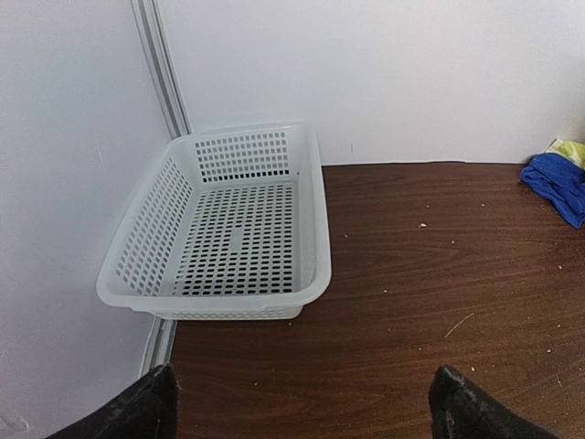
### how far left-right is the white perforated basket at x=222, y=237 relative to the hand
In centimeters, please. Use a full sentence.
Centering the tool tip on the white perforated basket calls for a sideways translation of 12.6 cm left.

### How far to go forward till I'm level with the white perforated basket? In centimeters, please. Use a full sentence.
Depth-wise, along the approach, the white perforated basket lies in front of the fingers by 35.8 cm.

